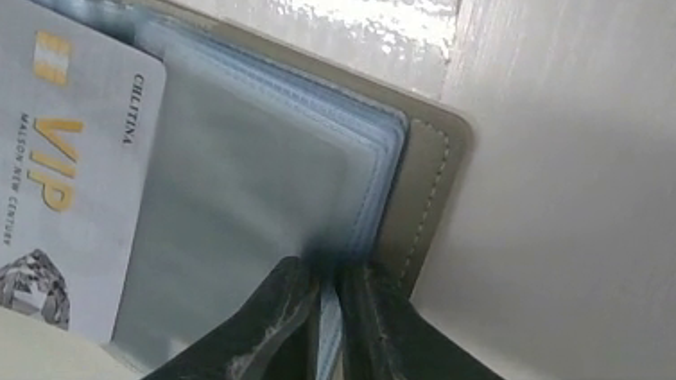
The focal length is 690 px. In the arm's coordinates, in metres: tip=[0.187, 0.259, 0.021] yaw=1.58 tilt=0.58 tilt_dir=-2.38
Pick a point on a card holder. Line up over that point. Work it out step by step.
Card holder: at (282, 153)
Where the gripper would land: (342, 279)
Gap right in the image ≈ -0.013 m
Gap up in the image ≈ 0.027 m
Image right, in the arm's axes = (cos(yaw), sin(yaw)) = (cos(1.58), sin(1.58)) = (-0.009, 1.000)
Image up, in the arm's axes = (-sin(yaw), cos(yaw)) = (-1.000, -0.009)
Move = gap right × image right + gap up × image up = -0.013 × (-0.009, 1.000) + 0.027 × (-1.000, -0.009) = (-0.027, -0.013) m
Goal = tip + move = (0.187, 0.259) + (-0.027, -0.013) = (0.160, 0.246) m
Distance to move = √((-0.027)² + (-0.013)²) = 0.030 m
Lined up to begin with (within 0.02 m)? 0.030 ≥ 0.02, so no
